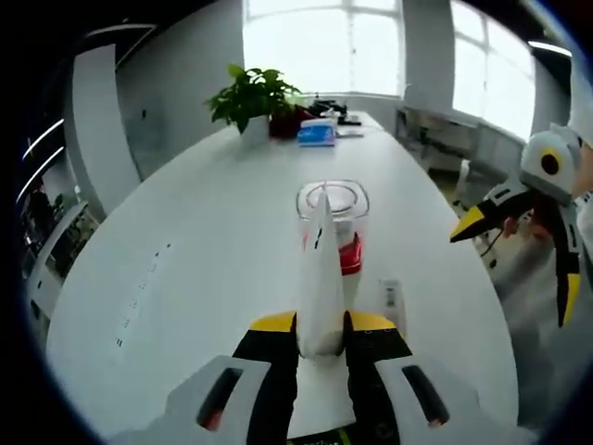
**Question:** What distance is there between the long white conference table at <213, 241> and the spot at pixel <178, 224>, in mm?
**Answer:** Close to 140 mm.

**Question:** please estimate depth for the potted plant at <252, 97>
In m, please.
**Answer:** Maybe 0.592 m.

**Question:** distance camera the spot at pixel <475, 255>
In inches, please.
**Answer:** 10.2 in, roughly.

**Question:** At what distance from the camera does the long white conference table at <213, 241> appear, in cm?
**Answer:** Around 32.3 cm.

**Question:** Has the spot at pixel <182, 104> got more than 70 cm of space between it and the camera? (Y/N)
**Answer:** Y

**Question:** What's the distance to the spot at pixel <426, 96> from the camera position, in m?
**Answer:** 1.501 m from the camera.

